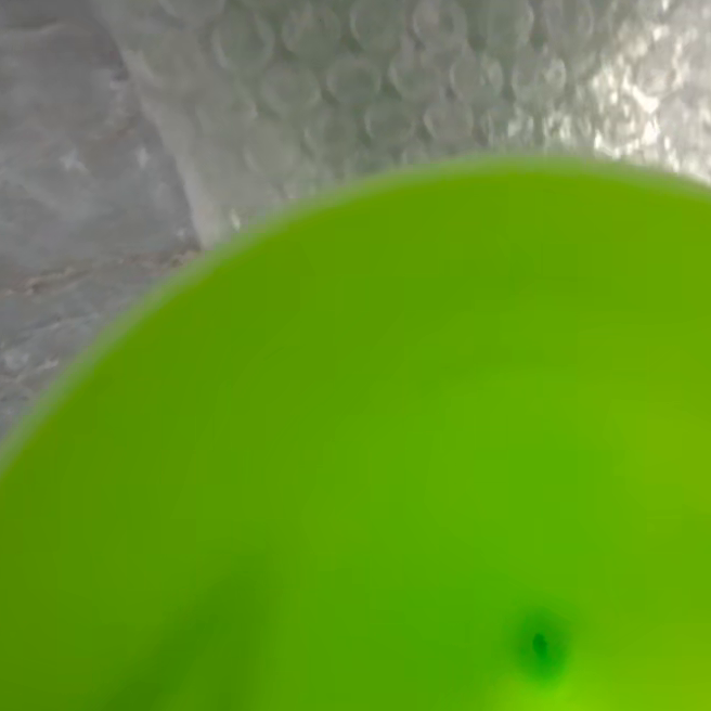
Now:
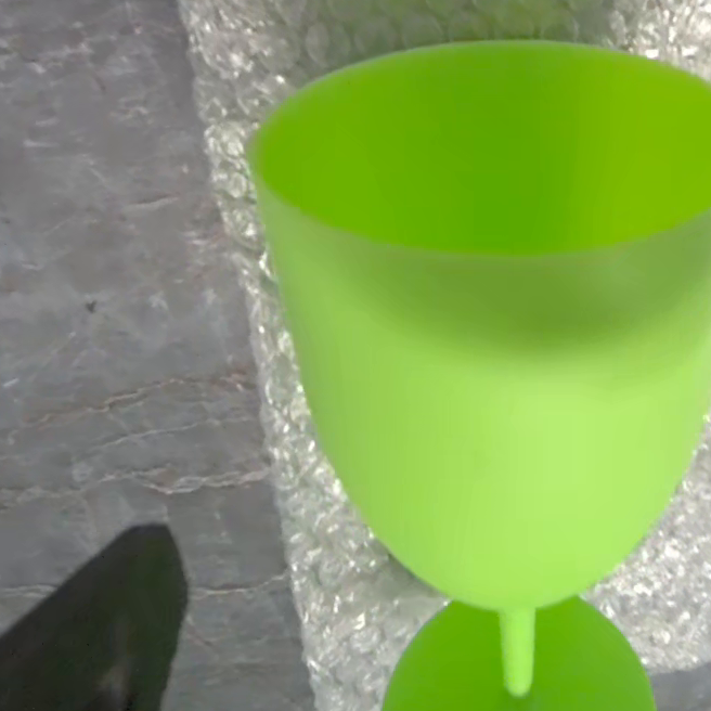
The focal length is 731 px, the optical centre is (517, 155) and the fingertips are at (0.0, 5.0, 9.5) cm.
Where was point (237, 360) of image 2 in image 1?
[189, 236]
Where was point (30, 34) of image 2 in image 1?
out of view
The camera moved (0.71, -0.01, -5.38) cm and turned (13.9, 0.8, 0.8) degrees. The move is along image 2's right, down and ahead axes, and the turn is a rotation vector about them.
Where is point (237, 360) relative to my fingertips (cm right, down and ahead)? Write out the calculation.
Same point in image 1: (189, 236)
Lens distortion: small
With the camera's turn undone = (189, 236) rotated by (-13.9, -0.8, -0.8) degrees = (159, 431)
Shift in x = 159 - 237 = -78 px
Pixels from centre = 159 - 517 = -358 px
Depth = (focal length * move right - pixels from centre * move ahead) / shift = (731 * 0.71 - (-358) * (-5.38)) / (-78) = (519.01 - 1926.04) / (-78) = -1407.03 / (-78) = 18.0 cm
Right of the camera ~ -7.0 cm
Down from the camera ~ 4.8 cm
From the fingertips = (right, down, depth) - fingertips = (-7.0, 4.8, 18.0) - (0.0, 5.0, 9.5) = (-7.0, -0.2, 8.5) cm
If I closed now, would that point be between the fingertips? no
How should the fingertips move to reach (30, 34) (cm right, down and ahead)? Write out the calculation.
Same point in image 1: out of view, so can't triangulate
Estimated depth ~ 15.2 cm
Right of the camera = (x - centre x) * depth / focal length = (30 - 517) * 15.2 / 731 = -10.1 cm
Down from the camera = (y - centre y) * depth / focal length = (34 - 155) * 15.2 / 731 = -2.5 cm
From the fingertips = (right, down, depth) - fingertips = (-10.1, -2.5, 15.2) - (0.0, 5.0, 9.5) = (-10.1, -7.5, 5.7) cm
If I closed now, would that point be between the fingertips? no
